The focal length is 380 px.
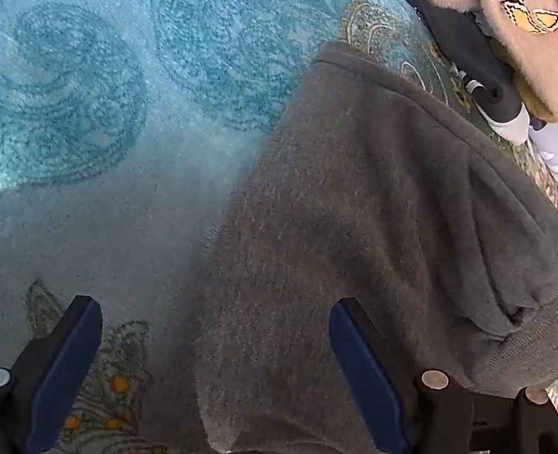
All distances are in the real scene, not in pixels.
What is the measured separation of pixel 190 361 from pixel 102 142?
0.101 meters

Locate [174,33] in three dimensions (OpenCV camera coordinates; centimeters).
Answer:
(-5.3, -10.3, 17.8)

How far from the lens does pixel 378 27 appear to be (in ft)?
1.002

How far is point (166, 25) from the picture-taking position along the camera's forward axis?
17.6 cm

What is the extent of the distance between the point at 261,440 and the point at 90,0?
21.5 centimetres

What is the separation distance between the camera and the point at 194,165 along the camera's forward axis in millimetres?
171

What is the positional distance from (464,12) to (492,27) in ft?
0.208

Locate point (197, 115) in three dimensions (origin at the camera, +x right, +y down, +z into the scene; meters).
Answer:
(-0.039, -0.054, 0.177)

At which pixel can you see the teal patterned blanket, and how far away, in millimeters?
[6,58], 122 millimeters

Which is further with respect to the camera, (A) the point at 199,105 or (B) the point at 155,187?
(A) the point at 199,105

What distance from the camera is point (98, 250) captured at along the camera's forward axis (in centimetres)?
13.7

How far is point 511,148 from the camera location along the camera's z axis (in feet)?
1.542

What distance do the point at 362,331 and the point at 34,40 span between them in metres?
0.175

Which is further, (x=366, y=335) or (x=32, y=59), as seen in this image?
(x=32, y=59)

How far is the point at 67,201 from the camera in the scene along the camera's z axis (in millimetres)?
133

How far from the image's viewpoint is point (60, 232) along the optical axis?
12.9cm

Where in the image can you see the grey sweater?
(381, 251)

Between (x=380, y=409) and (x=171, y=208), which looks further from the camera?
(x=171, y=208)

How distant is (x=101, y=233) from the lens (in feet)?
0.457
